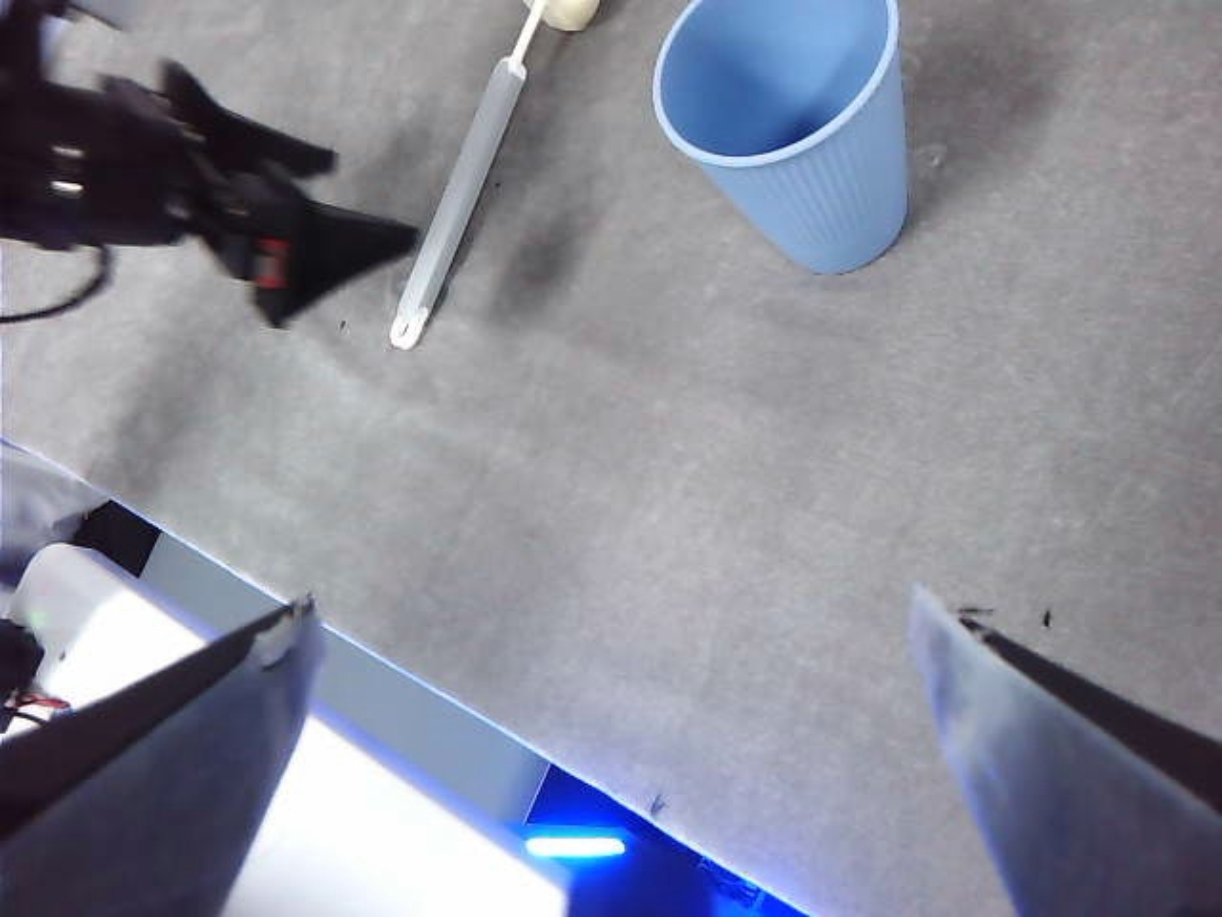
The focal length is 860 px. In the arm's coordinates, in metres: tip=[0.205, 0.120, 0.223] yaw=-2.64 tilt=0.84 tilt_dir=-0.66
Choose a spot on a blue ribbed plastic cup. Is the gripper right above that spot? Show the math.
Blue ribbed plastic cup: at (778, 94)
Where the gripper would land: (860, 730)
Gap right in the picture ~ 0.000 m
Gap up in the picture ~ 0.239 m
Picture right, in the arm's axes = (cos(yaw), sin(yaw)) = (cos(-2.64), sin(-2.64)) = (-0.877, -0.481)
Picture up, in the arm's axes = (-sin(yaw), cos(yaw)) = (0.481, -0.877)
Move = gap right * picture right + gap up * picture up = 0.000 * (-0.877, -0.481) + 0.239 * (0.481, -0.877) = (0.115, -0.210) m
Target = tip + move = (0.205, 0.120) + (0.115, -0.210) = (0.320, -0.090) m
Length of the move = sqrt(0.115**2 + (-0.210)**2) = 0.239 m
Lined up (within 0.02 m)? 0.239 >= 0.02, so no
